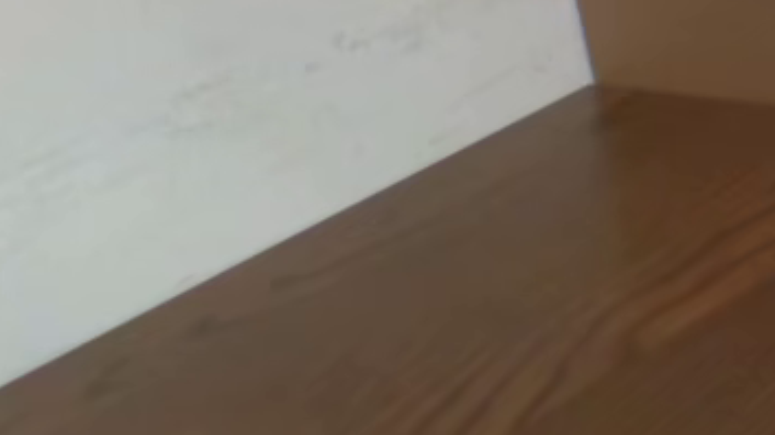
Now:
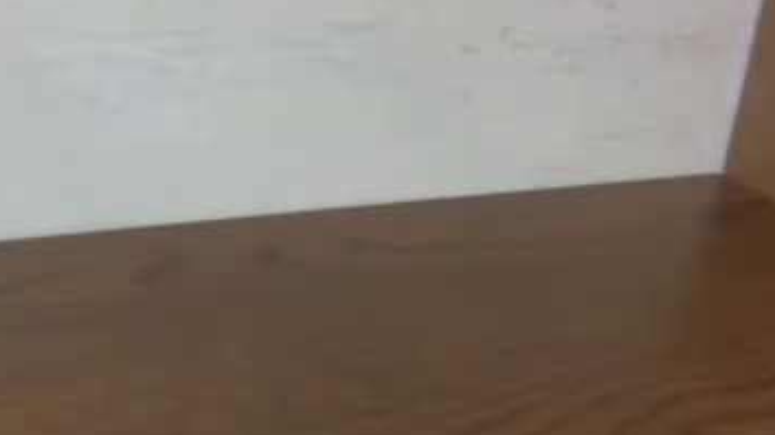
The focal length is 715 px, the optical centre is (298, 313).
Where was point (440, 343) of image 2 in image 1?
[379, 347]
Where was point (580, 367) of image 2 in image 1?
[512, 318]
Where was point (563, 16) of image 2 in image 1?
[385, 4]
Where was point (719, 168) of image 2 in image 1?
[589, 78]
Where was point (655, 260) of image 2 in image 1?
[554, 188]
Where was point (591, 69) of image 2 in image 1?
[432, 39]
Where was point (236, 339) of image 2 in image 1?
[192, 418]
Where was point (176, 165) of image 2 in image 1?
[89, 277]
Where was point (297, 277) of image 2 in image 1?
[233, 337]
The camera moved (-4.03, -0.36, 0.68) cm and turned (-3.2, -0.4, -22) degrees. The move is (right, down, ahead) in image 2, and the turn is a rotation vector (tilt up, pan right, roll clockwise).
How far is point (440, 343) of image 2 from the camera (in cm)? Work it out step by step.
Same point in image 1: (379, 347)
Lens distortion: small
With the camera's turn undone = (379, 347) rotated by (3.2, 0.4, 22) degrees = (373, 337)
Parallax in x = 373 − 440 = -67 px
Pixels from centre = 373 − 298 = 75 px
Depth = (focal length × move right − pixels from centre × move ahead) ÷ parallax = (715 × (-4.03) − 75 × 0.68) ÷ (-67) = (-2881.45 − 51) ÷ (-67) = -2932.45 ÷ (-67) = 43.8 cm
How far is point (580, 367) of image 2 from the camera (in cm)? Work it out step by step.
Same point in image 1: (512, 318)
Lens distortion: small
With the camera's turn undone = (512, 318) rotated by (3.2, 0.4, 22) degrees = (507, 360)
Parallax in x = 507 − 580 = -73 px
Pixels from centre = 507 − 298 = 209 px
Depth = (focal length × move right − pixels from centre × move ahead) ÷ parallax = (715 × (-4.03) − 209 × 0.68) ÷ (-73) = (-2881.45 − 142.12) ÷ (-73) = -3023.57 ÷ (-73) = 41.4 cm
